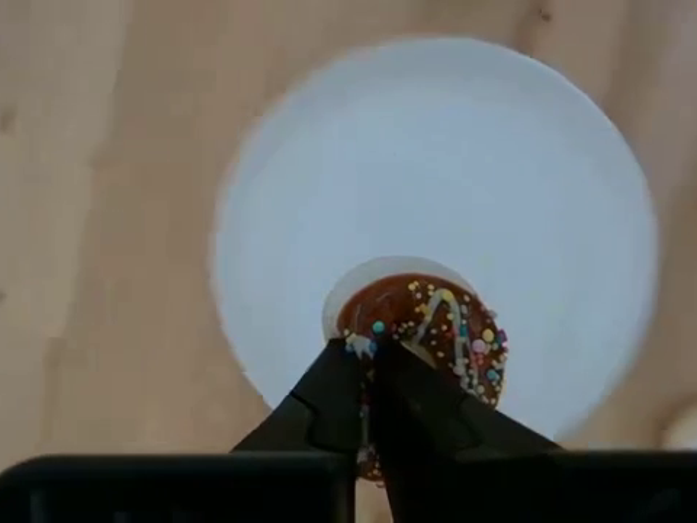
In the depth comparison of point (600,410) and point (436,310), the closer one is point (436,310).
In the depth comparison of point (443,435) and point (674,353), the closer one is point (443,435).
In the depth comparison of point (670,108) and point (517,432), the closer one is point (517,432).
